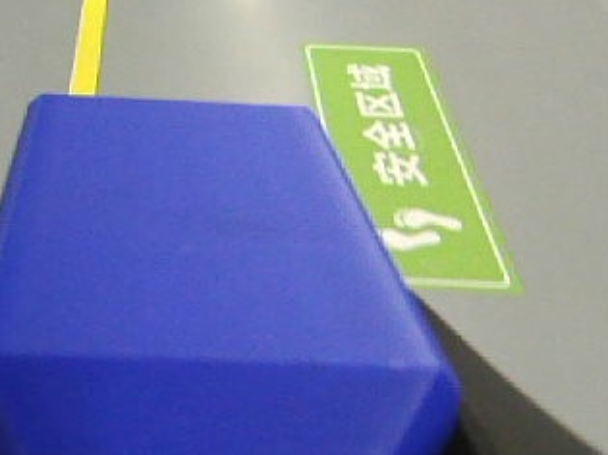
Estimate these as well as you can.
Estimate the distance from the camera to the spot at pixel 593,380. roughly 1.53 meters
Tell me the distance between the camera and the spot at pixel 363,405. roughly 0.09 meters
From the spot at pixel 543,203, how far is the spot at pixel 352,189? roughly 1.77 meters
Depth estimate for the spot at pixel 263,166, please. roughly 0.13 meters
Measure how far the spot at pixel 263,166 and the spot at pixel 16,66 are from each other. roughly 1.95 meters
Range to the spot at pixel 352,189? roughly 0.13 meters
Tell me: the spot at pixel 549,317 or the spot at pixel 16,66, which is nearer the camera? the spot at pixel 549,317
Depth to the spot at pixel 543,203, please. roughly 1.85 meters
